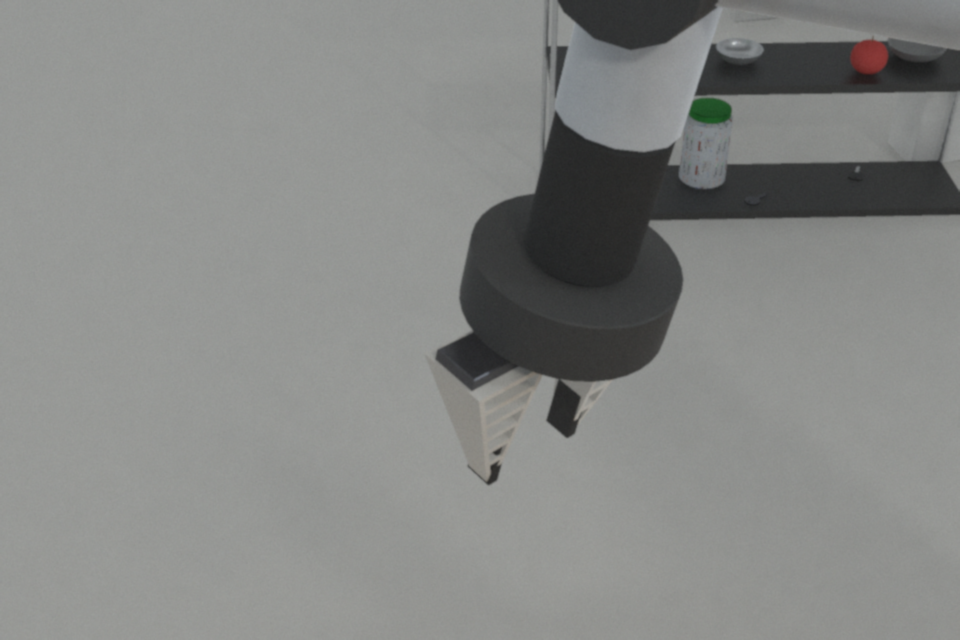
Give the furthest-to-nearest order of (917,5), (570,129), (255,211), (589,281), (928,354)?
1. (255,211)
2. (928,354)
3. (589,281)
4. (570,129)
5. (917,5)

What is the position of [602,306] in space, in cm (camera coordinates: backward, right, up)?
(-45.3, 4.4, 0.5)

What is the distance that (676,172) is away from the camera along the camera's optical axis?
2.384 metres

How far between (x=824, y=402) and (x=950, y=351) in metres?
0.257

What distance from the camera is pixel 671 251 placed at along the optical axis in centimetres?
48.7

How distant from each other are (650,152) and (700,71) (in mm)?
31

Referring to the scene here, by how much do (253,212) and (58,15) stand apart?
3.497 ft

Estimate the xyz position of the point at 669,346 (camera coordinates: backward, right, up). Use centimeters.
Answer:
(-198.9, 30.2, -4.2)

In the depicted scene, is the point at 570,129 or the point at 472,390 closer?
the point at 570,129

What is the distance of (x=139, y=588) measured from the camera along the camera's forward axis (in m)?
1.600

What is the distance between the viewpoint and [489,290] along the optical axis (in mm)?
454

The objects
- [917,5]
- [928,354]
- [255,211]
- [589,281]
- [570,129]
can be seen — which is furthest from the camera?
[255,211]

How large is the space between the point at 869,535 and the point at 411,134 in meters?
1.280

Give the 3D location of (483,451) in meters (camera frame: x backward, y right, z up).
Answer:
(-0.494, 0.001, -0.052)

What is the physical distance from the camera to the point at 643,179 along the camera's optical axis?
42.9 cm

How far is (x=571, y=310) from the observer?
1.470 feet

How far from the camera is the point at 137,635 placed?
1540 mm

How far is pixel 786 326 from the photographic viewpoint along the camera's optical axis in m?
2.029

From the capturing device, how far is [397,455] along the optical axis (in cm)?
179.3

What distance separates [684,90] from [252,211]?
77.44 inches

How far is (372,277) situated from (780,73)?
788 mm

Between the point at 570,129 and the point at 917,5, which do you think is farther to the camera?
the point at 570,129
